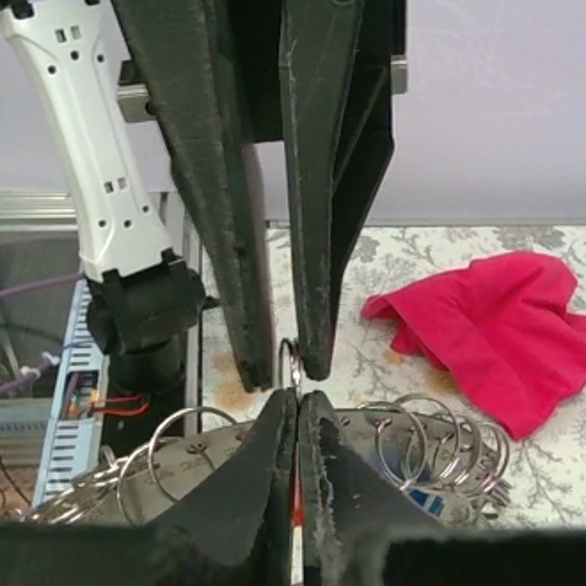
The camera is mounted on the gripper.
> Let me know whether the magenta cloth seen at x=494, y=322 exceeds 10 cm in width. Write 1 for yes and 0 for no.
1
